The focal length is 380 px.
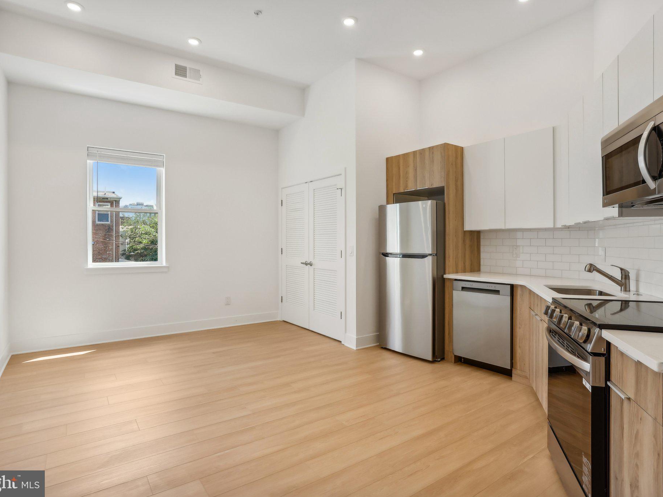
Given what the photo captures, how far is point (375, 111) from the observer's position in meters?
4.51

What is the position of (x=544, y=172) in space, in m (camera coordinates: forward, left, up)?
(3.33, -1.87, 0.67)

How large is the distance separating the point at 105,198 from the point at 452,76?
4.48 meters

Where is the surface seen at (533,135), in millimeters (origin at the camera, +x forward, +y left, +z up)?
(3409, -1812, 1011)

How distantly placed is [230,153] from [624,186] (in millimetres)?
4796

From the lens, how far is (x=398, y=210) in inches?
161

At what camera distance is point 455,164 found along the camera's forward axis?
3933 mm

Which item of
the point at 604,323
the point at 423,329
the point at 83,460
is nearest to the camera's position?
the point at 604,323

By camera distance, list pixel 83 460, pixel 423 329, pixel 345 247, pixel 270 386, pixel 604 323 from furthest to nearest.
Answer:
pixel 345 247, pixel 423 329, pixel 270 386, pixel 83 460, pixel 604 323

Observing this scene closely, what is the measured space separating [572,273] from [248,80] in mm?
4245

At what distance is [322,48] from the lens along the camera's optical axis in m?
4.16

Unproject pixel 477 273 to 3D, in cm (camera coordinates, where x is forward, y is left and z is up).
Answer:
(398, -153, -26)

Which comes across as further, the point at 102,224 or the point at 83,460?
the point at 102,224

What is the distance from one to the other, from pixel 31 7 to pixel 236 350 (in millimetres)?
3766

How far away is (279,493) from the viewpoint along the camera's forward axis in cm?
182

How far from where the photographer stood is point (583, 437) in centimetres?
157

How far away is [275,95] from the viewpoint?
5.06 m

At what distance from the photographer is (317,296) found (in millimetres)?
5073

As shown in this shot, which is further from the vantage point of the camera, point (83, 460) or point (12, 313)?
point (12, 313)

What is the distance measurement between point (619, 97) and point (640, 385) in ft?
5.42

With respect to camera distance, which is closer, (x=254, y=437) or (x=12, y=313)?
(x=254, y=437)

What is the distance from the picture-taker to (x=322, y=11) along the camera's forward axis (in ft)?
11.4

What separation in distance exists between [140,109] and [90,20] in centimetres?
127
